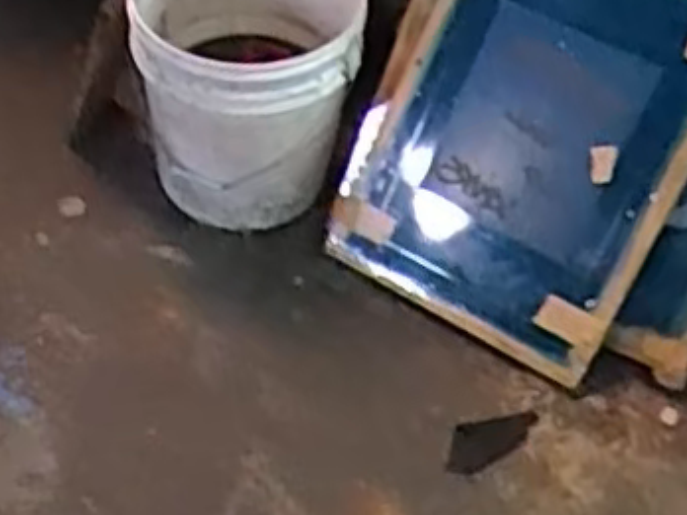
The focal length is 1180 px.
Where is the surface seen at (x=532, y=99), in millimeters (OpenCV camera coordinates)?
(262, -222, 1662)

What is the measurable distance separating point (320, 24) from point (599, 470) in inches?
30.10

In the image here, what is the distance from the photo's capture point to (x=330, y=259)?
1783mm

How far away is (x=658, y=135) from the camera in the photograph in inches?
63.20

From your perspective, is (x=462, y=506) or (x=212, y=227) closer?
(x=462, y=506)

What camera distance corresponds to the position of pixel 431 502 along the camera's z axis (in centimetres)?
157.8

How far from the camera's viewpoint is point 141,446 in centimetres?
157.9

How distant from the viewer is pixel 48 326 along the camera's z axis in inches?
66.18

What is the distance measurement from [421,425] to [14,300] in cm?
60.8

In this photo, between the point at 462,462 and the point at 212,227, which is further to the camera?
the point at 212,227

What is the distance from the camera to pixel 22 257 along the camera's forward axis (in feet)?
5.730

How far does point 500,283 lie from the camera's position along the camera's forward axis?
1.689 m

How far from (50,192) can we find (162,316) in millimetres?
282

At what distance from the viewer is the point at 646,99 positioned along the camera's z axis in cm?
161.0

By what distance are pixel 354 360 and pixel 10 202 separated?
586 mm

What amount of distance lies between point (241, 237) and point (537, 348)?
1.541ft

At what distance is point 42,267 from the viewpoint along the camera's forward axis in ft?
5.693

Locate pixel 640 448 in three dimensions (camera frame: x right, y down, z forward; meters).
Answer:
(0.399, 0.257, 1.626)

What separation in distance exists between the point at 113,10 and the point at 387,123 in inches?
17.18

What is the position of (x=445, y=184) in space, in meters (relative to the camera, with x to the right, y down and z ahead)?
(0.145, -0.106, 1.710)
